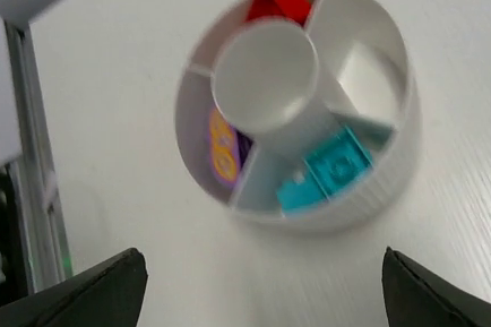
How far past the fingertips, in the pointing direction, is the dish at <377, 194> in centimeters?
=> 9
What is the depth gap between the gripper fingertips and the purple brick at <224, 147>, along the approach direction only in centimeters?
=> 12
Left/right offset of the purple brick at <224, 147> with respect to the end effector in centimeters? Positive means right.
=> -3
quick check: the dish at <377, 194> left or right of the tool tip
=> right
